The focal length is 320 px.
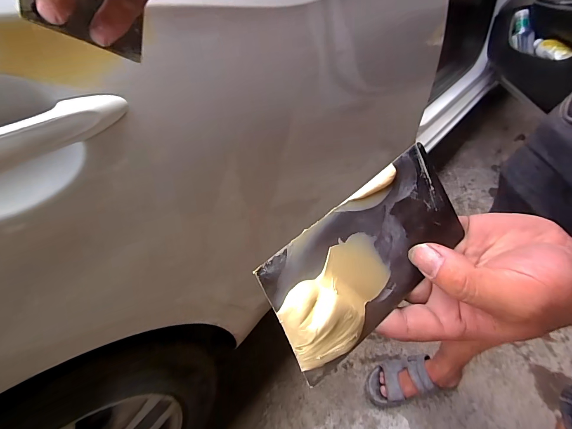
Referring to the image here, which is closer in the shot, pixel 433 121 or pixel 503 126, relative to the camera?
pixel 433 121

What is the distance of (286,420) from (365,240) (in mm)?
845

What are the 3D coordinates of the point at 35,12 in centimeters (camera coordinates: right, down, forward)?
(-16.3, -13.1, 20.9)

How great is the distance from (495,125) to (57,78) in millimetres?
2100

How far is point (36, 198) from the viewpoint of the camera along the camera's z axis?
26.4 cm

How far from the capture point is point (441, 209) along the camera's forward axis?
0.671ft

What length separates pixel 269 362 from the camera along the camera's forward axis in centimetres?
87.7

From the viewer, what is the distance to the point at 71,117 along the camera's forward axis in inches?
9.79

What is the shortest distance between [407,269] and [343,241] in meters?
0.049

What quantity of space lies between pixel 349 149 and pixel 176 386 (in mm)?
941

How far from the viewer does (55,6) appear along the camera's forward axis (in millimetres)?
197

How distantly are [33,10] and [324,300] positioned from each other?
0.257 meters

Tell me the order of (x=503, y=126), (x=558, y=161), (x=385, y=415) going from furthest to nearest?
(x=503, y=126) > (x=385, y=415) > (x=558, y=161)

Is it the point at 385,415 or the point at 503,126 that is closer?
the point at 385,415

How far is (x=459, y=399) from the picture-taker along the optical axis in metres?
0.851

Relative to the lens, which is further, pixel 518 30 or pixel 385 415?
pixel 518 30

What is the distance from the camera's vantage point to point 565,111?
413mm

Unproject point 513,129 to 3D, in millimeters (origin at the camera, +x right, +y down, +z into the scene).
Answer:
(1266, -474, 1787)

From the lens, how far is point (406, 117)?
1198 millimetres

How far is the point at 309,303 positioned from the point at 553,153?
1.404 ft

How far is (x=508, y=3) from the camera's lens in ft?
4.271

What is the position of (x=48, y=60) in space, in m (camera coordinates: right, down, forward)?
(-0.183, -0.120, 0.249)

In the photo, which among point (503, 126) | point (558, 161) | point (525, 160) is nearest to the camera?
point (558, 161)
